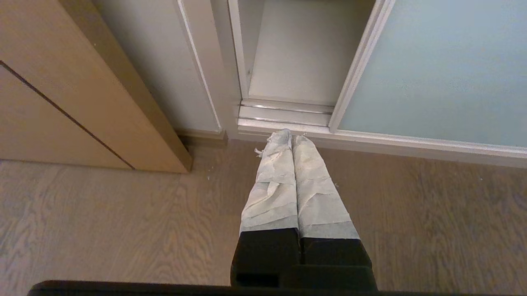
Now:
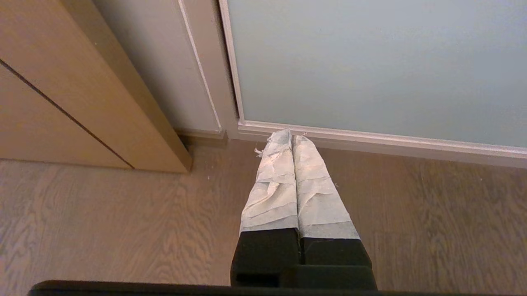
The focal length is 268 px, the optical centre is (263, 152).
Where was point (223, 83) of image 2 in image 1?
[223, 83]
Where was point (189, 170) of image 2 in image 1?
[189, 170]
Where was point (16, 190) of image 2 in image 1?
[17, 190]
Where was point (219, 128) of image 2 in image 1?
[219, 128]
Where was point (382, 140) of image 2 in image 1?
[382, 140]
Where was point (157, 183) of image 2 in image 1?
[158, 183]
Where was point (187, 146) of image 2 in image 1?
[188, 146]
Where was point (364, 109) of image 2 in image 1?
[364, 109]
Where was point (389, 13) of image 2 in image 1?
[389, 13]
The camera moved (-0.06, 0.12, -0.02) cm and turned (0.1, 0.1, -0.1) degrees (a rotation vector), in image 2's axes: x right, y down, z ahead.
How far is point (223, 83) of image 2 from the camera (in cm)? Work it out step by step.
In image 1: (223, 83)
Lens distortion: small
Without the rotation = (223, 83) rotated by (-0.1, -0.1, 0.1) degrees = (223, 83)
Disparity in x = 223 - 223 = 0 px, too small to triangulate
Depth ≈ 57.8 cm
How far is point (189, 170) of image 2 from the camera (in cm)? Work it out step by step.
In image 1: (189, 170)
Lens distortion: small
Without the rotation = (189, 170) rotated by (-0.1, -0.1, 0.1) degrees = (188, 170)
Disparity in x = 188 - 189 = -1 px, too small to triangulate
Depth ≈ 76.0 cm
